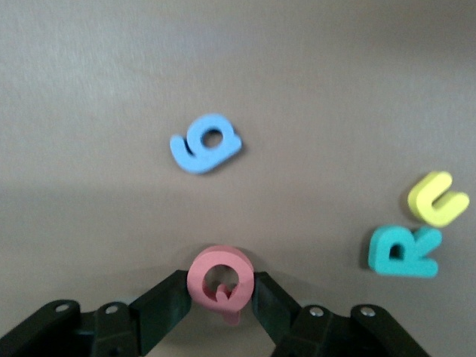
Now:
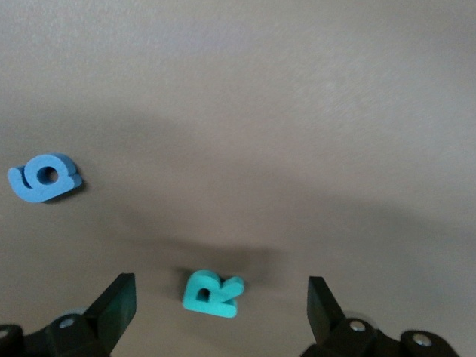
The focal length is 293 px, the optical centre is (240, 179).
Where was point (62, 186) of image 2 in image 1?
[228, 148]
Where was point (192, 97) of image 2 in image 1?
[350, 29]
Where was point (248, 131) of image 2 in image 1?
[414, 54]
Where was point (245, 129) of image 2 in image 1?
[411, 53]
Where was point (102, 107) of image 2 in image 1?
[256, 57]
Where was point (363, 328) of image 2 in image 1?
on the gripper
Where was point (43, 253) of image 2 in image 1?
[206, 235]
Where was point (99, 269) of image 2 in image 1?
[270, 244]
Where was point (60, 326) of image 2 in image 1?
on the gripper
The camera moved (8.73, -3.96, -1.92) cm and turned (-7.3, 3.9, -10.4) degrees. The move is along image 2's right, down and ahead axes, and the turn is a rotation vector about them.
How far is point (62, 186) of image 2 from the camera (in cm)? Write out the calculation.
In image 1: (228, 148)
Lens distortion: small
Corrected for the turn = (228, 148) rotated by (7.3, -3.9, 10.4) degrees = (217, 106)
Disparity in x = 217 − 62 = 155 px
Pixels from centre = 217 − 240 = -23 px
Depth = (focal length × move right − pixels from centre × move ahead) / disparity = (293 × 8.73 − (-23) × (-1.92)) / 155 = (2557.89 − 44.16) / 155 = 2513.73 / 155 = 16.2 cm
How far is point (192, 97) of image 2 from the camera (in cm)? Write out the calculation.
In image 1: (350, 29)
Lens distortion: small
Corrected for the turn = (350, 29) rotated by (7.3, -3.9, 10.4) degrees = (364, 6)
Disparity in x = 364 − 192 = 172 px
Pixels from centre = 364 − 240 = 124 px
Depth = (focal length × move right − pixels from centre × move ahead) / disparity = (293 × 8.73 − 124 × (-1.92)) / 172 = (2557.89 − (-238.08)) / 172 = 2795.97 / 172 = 16.3 cm
